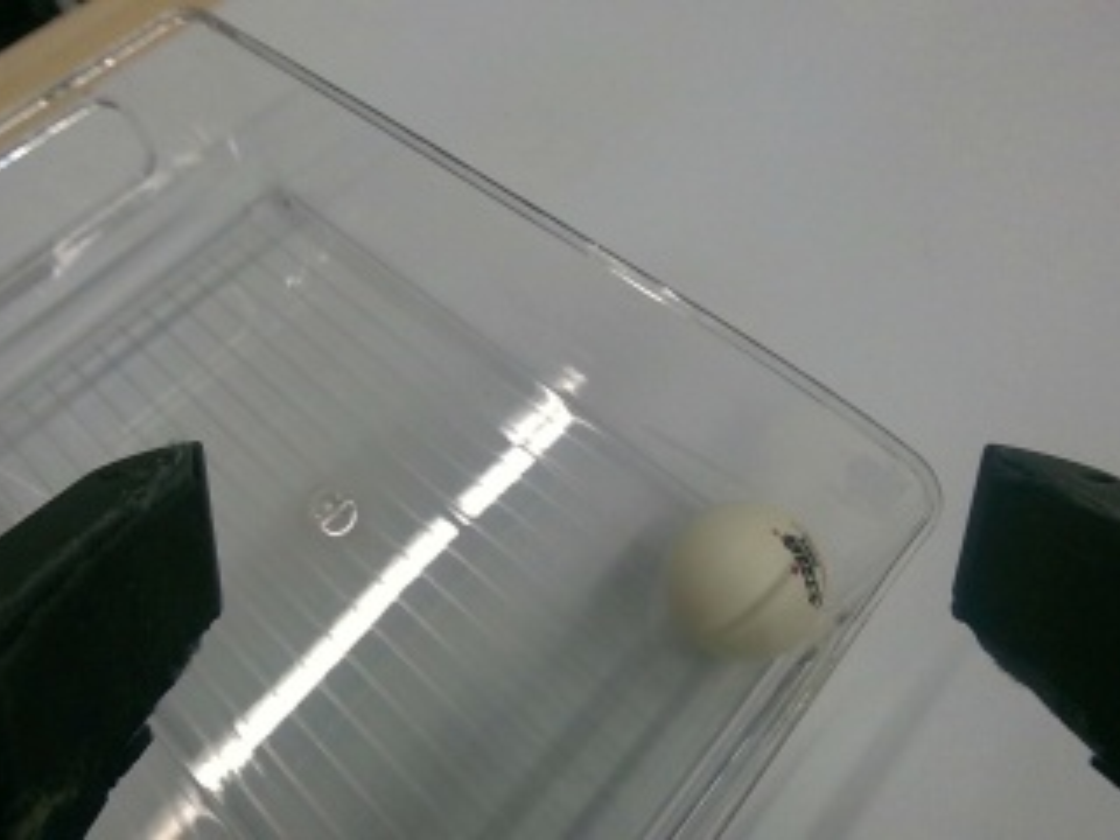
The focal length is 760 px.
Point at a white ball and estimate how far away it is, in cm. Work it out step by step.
Location: (750, 579)
Edges: (670, 581), (824, 581)
Size in pixels = 824 - 670 = 154 px
True size ~ 3.6 cm
Distance = focal length * true size / size in pixels = 760 * 3.6 / 154 = 17.8 cm
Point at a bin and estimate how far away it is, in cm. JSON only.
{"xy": [512, 225], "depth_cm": 29.2}
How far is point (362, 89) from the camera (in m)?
0.334
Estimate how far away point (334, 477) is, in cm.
24.4
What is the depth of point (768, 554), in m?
0.179
